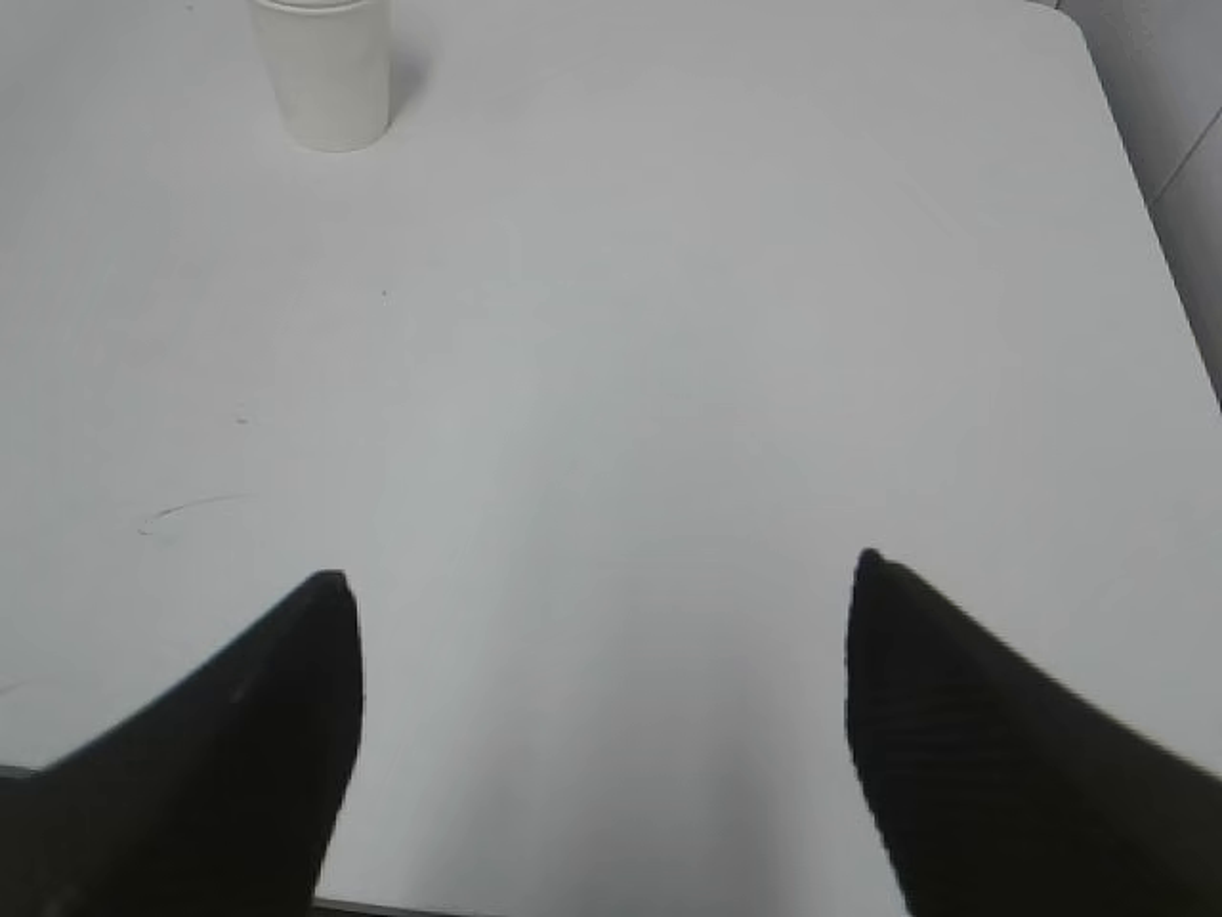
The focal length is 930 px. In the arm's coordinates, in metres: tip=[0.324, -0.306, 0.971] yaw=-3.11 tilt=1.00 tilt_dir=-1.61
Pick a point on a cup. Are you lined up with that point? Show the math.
Cup: pixel (327, 71)
Where the gripper would land if it went straight down: (526, 863)
Offset right in the picture ≈ -0.104 m
Offset up in the picture ≈ 0.332 m
Picture right, in the arm's axes = (cos(yaw), sin(yaw)) = (cos(-3.11), sin(-3.11)) = (-1.000, -0.032)
Picture up, in the arm's axes = (-sin(yaw), cos(yaw)) = (0.032, -1.000)
Move = offset right × picture right + offset up × picture up = -0.104 × (-1.000, -0.032) + 0.332 × (0.032, -1.000) = (0.115, -0.329) m
Target = tip + move = (0.324, -0.306) + (0.115, -0.329) = (0.439, -0.635) m
Length of the move = √(0.115² + (-0.329)²) = 0.349 m
Lined up (within 0.02 m)? 0.349 ≥ 0.02, so no
